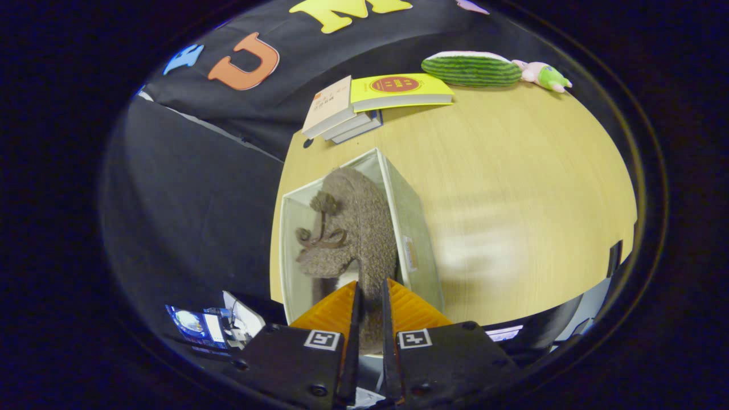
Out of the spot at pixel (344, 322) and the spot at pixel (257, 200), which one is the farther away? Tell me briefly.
The spot at pixel (257, 200).
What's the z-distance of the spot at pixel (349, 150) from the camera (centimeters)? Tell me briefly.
Maybe 51.7 centimetres.
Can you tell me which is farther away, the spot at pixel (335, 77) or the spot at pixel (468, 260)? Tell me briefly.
The spot at pixel (335, 77), it's more distant.
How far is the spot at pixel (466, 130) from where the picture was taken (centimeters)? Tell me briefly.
34.8 centimetres or so.
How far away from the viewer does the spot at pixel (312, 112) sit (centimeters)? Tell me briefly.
About 49.6 centimetres.
